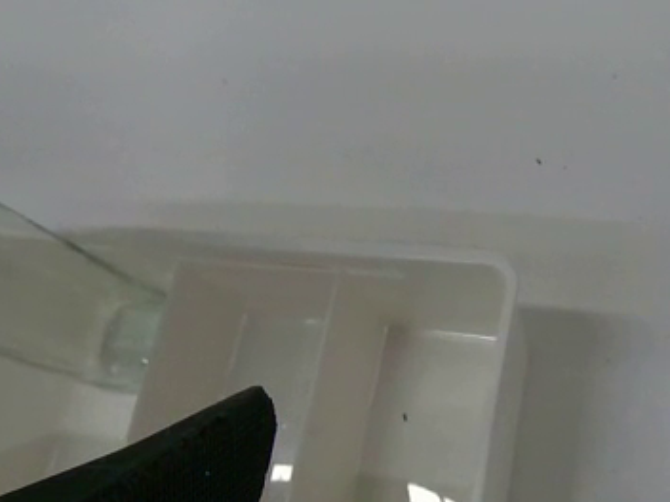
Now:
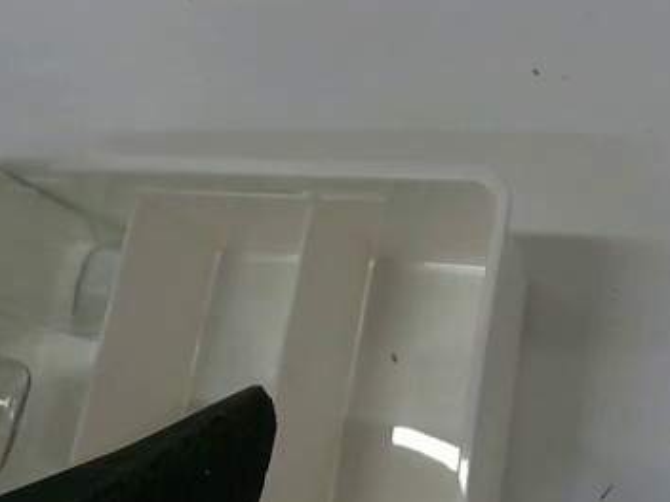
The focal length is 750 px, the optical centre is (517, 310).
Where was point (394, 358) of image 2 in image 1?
[405, 417]
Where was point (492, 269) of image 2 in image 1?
[502, 338]
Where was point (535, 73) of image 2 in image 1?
[540, 160]
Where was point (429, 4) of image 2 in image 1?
[445, 96]
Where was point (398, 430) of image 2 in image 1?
[407, 487]
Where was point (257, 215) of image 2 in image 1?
[286, 285]
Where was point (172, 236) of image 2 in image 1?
[206, 301]
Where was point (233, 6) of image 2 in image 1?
[266, 92]
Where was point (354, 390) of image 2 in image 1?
[368, 446]
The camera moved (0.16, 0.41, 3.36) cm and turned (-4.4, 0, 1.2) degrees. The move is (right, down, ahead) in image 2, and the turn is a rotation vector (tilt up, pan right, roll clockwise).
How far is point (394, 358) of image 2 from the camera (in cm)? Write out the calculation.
Same point in image 1: (405, 417)
Lens distortion: small
Corrected for the turn = (405, 417) rotated by (4.4, 0, -1.2) degrees = (408, 361)
Parallax in x = 408 - 394 = 14 px
Pixels from centre = 408 - 517 = -109 px
Depth = (focal length * move right - pixels from centre * move ahead) / parallax = (750 * 0.16 - (-109) * 3.36) / 14 = (120 - (-366.24)) / 14 = 486.24 / 14 = 34.7 cm
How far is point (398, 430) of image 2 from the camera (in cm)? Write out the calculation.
Same point in image 1: (407, 487)
Lens distortion: small
Corrected for the turn = (407, 487) rotated by (4.4, 0, -1.2) degrees = (412, 429)
Parallax in x = 412 - 398 = 14 px
Pixels from centre = 412 - 517 = -105 px
Depth = (focal length * move right - pixels from centre * move ahead) / parallax = (750 * 0.16 - (-105) * 3.36) / 14 = (120 - (-352.8)) / 14 = 472.8 / 14 = 33.8 cm
